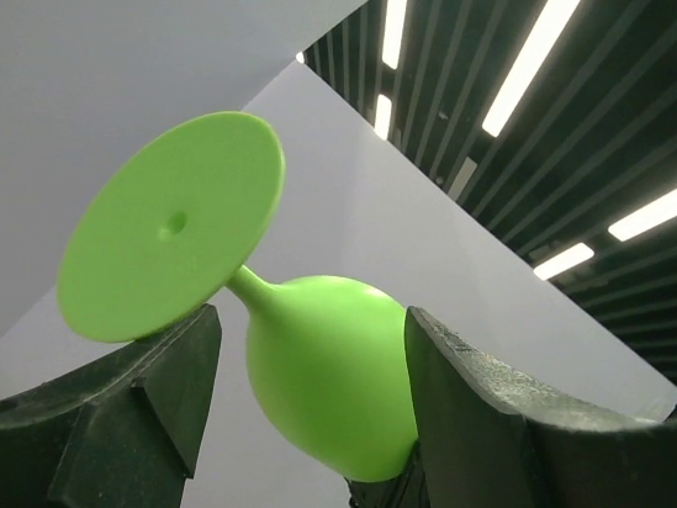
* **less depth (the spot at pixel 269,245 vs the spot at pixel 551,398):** spot at pixel 551,398
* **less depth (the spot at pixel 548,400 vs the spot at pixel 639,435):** spot at pixel 639,435
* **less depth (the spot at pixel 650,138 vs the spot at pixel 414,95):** spot at pixel 650,138
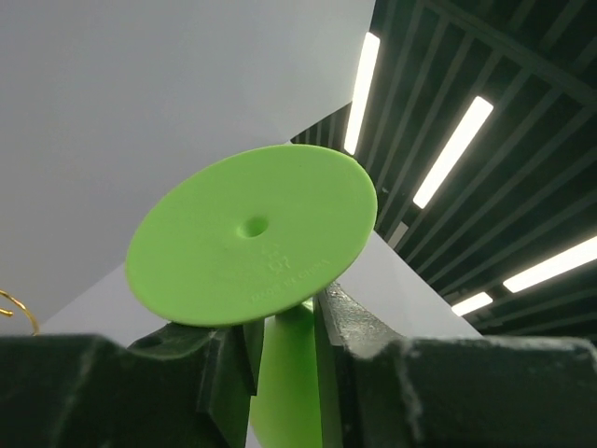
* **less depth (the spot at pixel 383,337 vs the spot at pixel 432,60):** spot at pixel 383,337
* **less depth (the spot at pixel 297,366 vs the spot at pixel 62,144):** spot at pixel 297,366
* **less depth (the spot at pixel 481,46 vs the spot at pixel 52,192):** spot at pixel 52,192
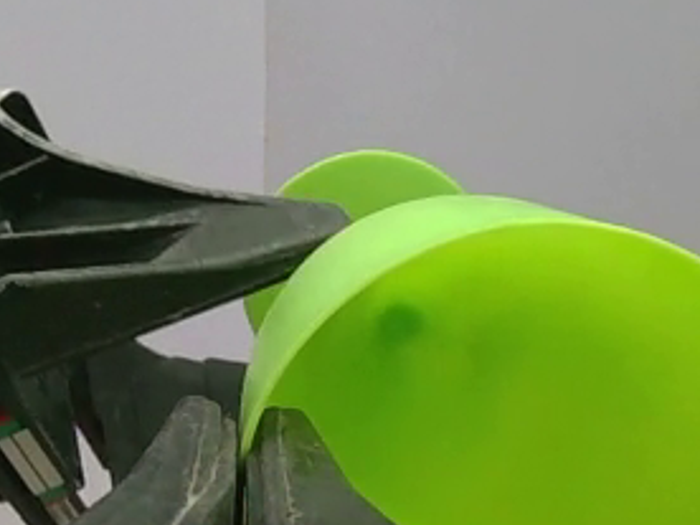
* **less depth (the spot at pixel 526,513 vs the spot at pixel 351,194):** spot at pixel 526,513
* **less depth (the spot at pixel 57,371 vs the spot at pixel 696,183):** spot at pixel 57,371
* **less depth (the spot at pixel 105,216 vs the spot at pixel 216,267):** spot at pixel 216,267
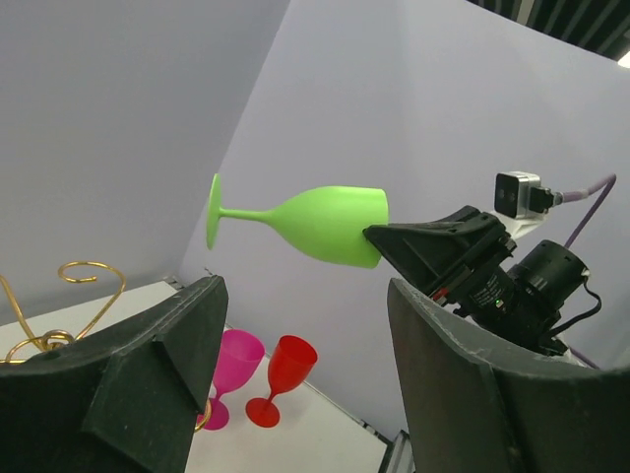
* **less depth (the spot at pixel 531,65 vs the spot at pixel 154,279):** spot at pixel 531,65
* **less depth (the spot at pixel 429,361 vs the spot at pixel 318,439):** spot at pixel 429,361
